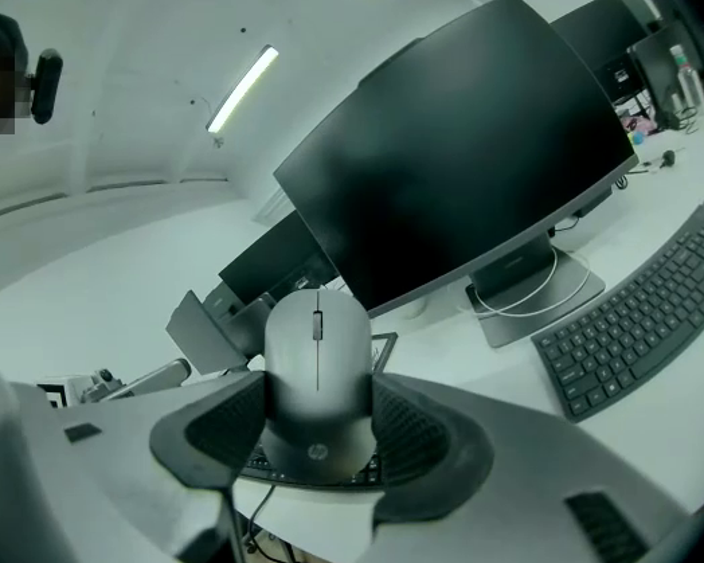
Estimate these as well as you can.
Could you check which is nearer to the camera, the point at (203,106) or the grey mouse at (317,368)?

the grey mouse at (317,368)

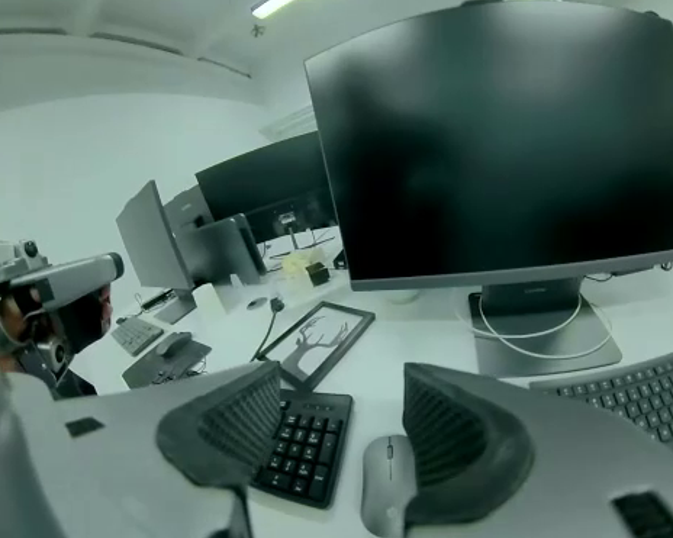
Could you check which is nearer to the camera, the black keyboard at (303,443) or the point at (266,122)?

the black keyboard at (303,443)

